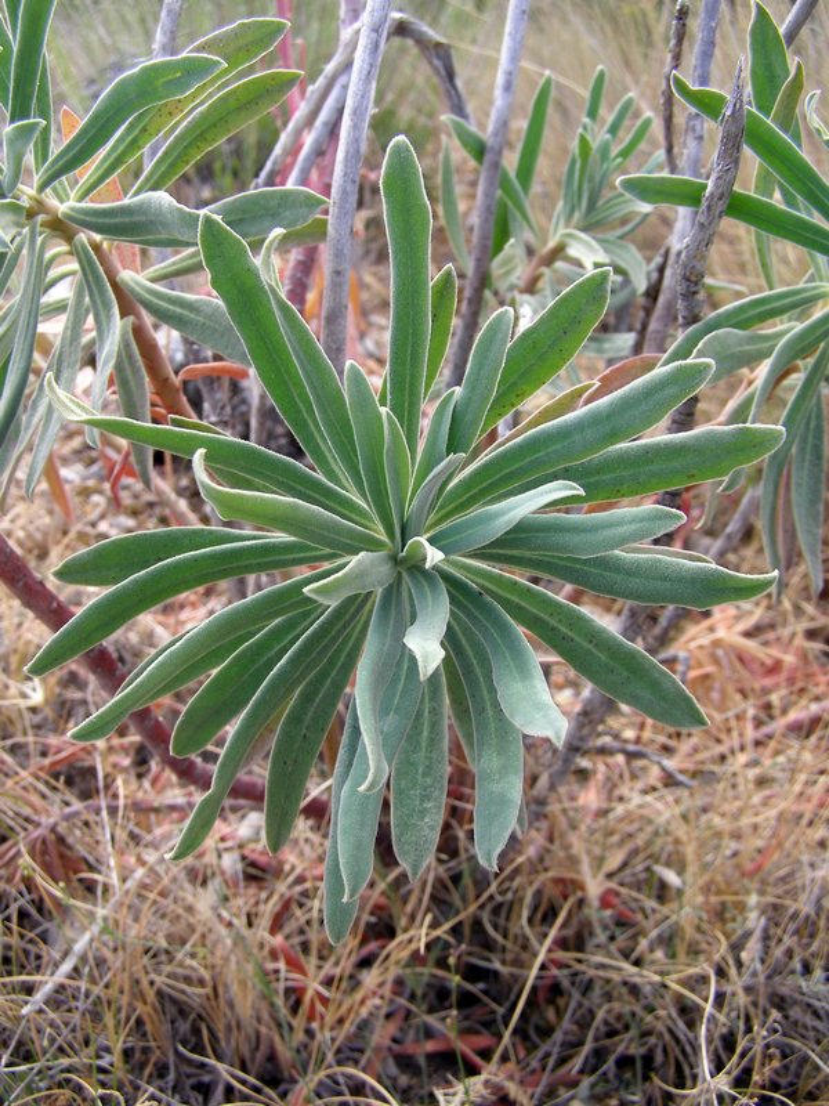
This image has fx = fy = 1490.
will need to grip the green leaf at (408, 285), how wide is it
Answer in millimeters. 9 mm or so.
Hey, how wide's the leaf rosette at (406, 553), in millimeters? Maybe 172 mm.
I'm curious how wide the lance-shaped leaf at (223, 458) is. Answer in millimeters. Maybe 9 mm.
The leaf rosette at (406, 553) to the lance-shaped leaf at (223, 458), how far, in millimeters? Close to 48 mm.
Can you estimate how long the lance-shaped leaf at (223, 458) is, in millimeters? Probably 82 mm.
